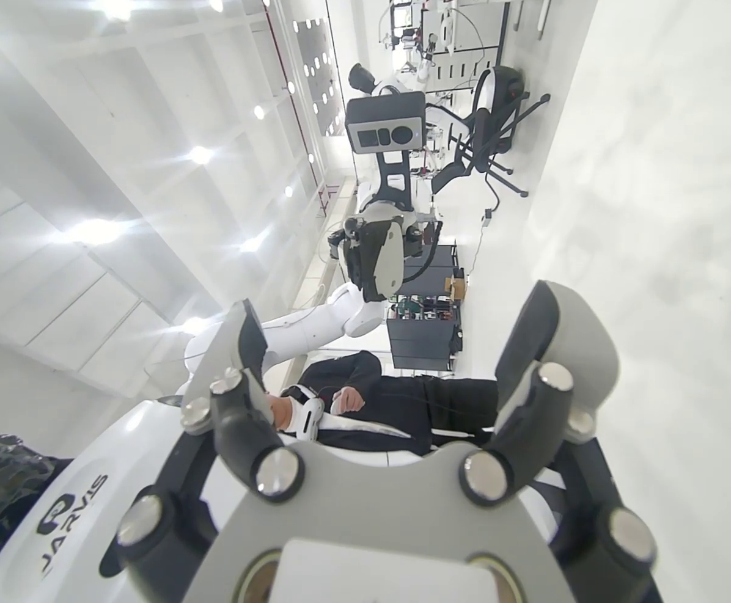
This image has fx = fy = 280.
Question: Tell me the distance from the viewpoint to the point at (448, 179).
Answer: 89.2 inches

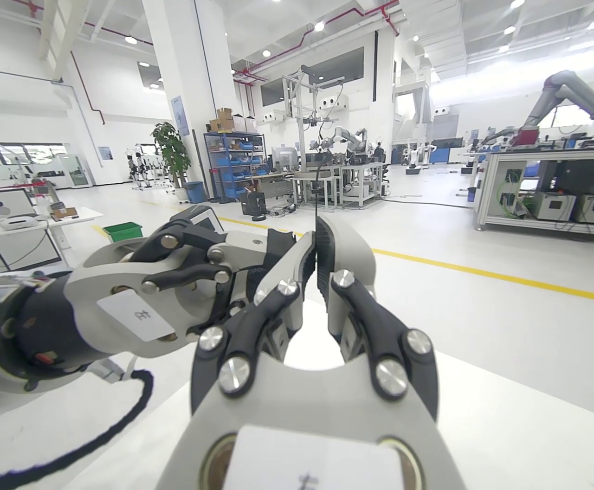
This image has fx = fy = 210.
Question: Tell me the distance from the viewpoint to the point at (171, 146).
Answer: 175.4 inches

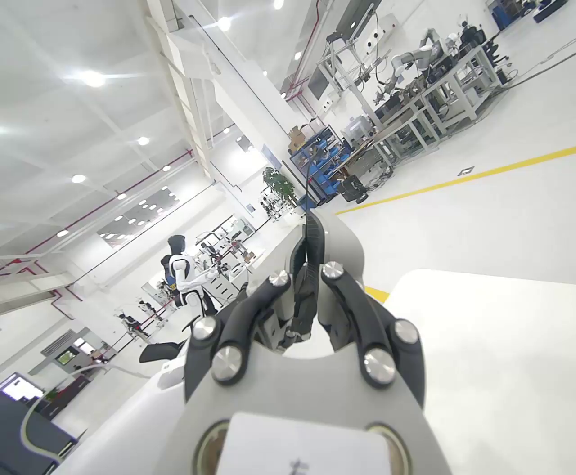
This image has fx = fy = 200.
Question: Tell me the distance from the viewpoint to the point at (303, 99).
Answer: 273.2 inches

